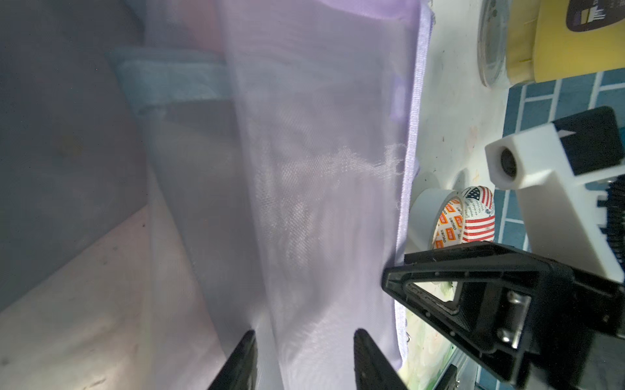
Query: Need the farther of pixel (x=486, y=208) and pixel (x=554, y=275) from the camera.
1: pixel (x=486, y=208)
2: pixel (x=554, y=275)
Result: 1
Query: Pixel (x=395, y=311) to pixel (x=417, y=376), how far?
1: 23 cm
2: 39 cm
Result: 1
Query: What's the camera depth reading for pixel (x=395, y=311)?
1: 17 cm
2: 11 cm
Result: 1
Query: how far between pixel (x=194, y=253) and pixel (x=486, y=208)
1: 19 cm
2: 55 cm
3: 11 cm
4: 32 cm
Result: 4
Query: Going by depth from the camera, is pixel (x=194, y=253) the nearer one relative to pixel (x=417, y=376)?
1: Yes
2: No
Result: 1
Query: Please compare pixel (x=504, y=293) and pixel (x=128, y=33) and say which is nearer to the camera.
1: pixel (x=128, y=33)
2: pixel (x=504, y=293)
Result: 1
Query: Taking depth into account, what's the distance between pixel (x=128, y=33) and pixel (x=504, y=293)?
1: 13 cm
2: 19 cm
Result: 2
